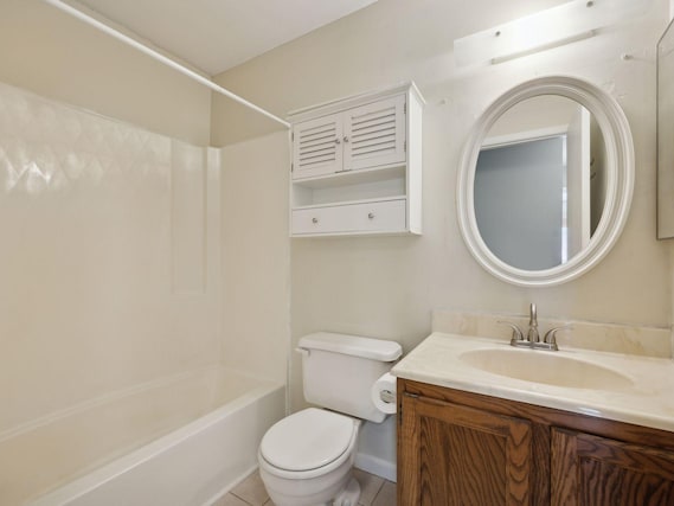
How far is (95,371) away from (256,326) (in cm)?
94

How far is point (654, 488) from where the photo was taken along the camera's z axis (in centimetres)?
79

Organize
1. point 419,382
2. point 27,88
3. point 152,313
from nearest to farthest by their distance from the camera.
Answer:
1. point 419,382
2. point 27,88
3. point 152,313

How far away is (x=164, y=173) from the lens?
2107 mm

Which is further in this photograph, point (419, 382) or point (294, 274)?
point (294, 274)

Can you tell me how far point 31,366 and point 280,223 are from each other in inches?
58.9

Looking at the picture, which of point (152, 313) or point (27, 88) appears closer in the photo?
point (27, 88)

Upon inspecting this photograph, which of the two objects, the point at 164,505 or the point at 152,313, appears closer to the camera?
the point at 164,505

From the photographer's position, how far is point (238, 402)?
5.91 feet

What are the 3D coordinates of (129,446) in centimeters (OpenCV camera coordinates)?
(-120, 112, 180)

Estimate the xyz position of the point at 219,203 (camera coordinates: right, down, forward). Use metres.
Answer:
(-0.90, -0.38, 2.40)

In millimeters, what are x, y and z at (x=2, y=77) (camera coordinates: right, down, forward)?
(-1623, -851, 1472)

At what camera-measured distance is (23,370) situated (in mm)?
1491

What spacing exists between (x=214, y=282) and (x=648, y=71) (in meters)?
2.52

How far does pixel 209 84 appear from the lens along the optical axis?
143cm

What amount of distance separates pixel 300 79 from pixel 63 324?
1.97m

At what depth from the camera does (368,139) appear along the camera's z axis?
5.20 ft

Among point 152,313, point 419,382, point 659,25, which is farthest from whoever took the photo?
point 152,313

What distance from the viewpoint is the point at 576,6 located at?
1.35m

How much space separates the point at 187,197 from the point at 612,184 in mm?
2343

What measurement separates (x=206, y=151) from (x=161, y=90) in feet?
1.57

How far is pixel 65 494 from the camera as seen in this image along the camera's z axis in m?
1.06

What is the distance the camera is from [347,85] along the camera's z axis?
6.17ft
